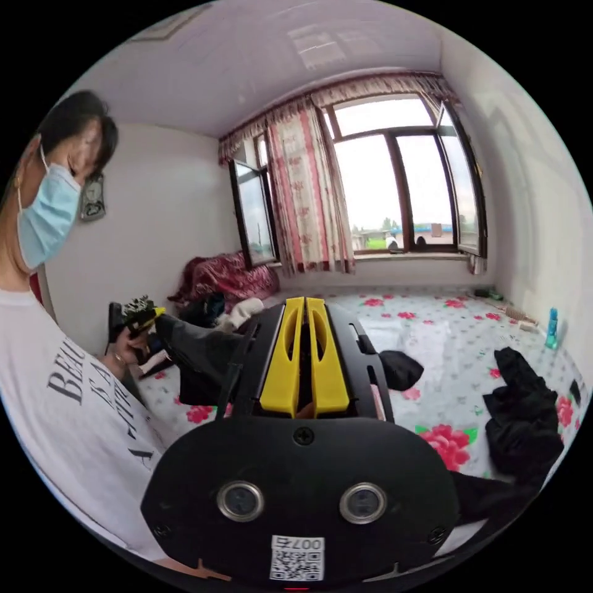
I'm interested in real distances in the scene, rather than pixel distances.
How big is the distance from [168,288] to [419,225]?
2737 millimetres

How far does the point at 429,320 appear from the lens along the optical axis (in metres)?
0.999

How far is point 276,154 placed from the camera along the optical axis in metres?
1.579

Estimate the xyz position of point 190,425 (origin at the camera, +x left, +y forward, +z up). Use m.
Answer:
(0.438, 0.520, -0.494)

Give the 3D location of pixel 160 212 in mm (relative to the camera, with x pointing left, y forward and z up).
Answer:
(1445, 1335, 950)

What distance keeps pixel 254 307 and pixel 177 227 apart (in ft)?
4.712

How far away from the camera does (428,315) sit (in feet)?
3.480

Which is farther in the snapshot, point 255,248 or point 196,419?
point 255,248

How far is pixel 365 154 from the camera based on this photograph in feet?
4.545

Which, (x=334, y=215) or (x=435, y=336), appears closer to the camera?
(x=435, y=336)

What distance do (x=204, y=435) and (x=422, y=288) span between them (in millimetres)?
1941

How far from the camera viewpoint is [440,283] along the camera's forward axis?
1389mm

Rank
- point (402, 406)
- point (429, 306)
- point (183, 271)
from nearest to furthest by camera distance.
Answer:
point (402, 406)
point (429, 306)
point (183, 271)

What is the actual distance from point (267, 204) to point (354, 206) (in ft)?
3.616

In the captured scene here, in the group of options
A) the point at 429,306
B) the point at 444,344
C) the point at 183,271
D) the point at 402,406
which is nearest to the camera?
the point at 402,406

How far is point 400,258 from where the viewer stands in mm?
1499

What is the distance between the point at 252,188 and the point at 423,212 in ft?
6.551

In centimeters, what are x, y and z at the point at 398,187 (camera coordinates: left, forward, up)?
(-104.3, 141.2, 121.7)

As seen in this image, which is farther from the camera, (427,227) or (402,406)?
(427,227)

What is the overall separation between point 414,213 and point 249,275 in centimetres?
193.5

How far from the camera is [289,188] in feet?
5.537

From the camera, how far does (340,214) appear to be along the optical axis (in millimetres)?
1566

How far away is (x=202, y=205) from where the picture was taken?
171.1 centimetres
